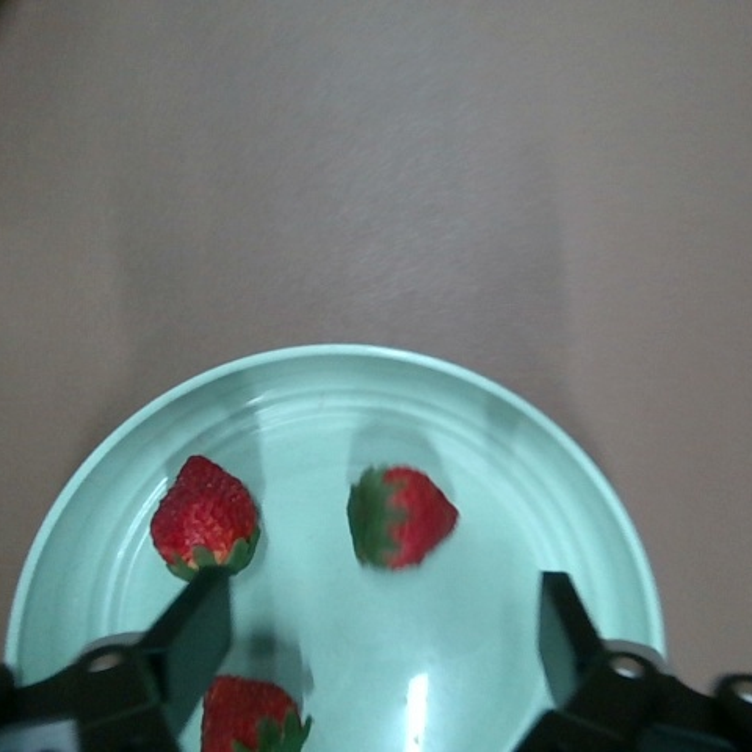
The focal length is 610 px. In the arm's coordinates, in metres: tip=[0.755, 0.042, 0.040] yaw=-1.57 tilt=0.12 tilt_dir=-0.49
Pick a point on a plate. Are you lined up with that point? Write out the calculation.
Plate: at (415, 658)
Going straight down, the gripper lands at: (386, 568)
Offset right in the image ≈ 0.010 m
Offset up in the image ≈ -0.031 m
Image right, in the arm's axes = (cos(yaw), sin(yaw)) = (cos(-1.57), sin(-1.57)) = (0.001, -1.000)
Image up, in the arm's axes = (-sin(yaw), cos(yaw)) = (1.000, 0.001)
Move = offset right × image right + offset up × image up = 0.010 × (0.001, -1.000) + (-0.031) × (1.000, 0.001) = (-0.031, -0.010) m
Goal = tip + move = (0.755, 0.042) + (-0.031, -0.010) = (0.724, 0.032) m
Distance to move = √((-0.031)² + (-0.010)²) = 0.033 m
Lined up (within 0.02 m)? 0.033 ≥ 0.02, so no
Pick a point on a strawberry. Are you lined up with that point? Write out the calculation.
Strawberry: at (403, 516)
Going straight down, the gripper lands at: (386, 568)
Offset right in the image ≈ 0.006 m
Offset up in the image ≈ 0.023 m
Image right, in the arm's axes = (cos(yaw), sin(yaw)) = (cos(-1.57), sin(-1.57)) = (0.001, -1.000)
Image up, in the arm's axes = (-sin(yaw), cos(yaw)) = (1.000, 0.001)
Move = offset right × image right + offset up × image up = 0.006 × (0.001, -1.000) + 0.023 × (1.000, 0.001) = (0.023, -0.006) m
Goal = tip + move = (0.755, 0.042) + (0.023, -0.006) = (0.778, 0.036) m
Distance to move = √(0.023² + (-0.006)²) = 0.024 m
Lined up (within 0.02 m)? 0.024 ≥ 0.02, so no
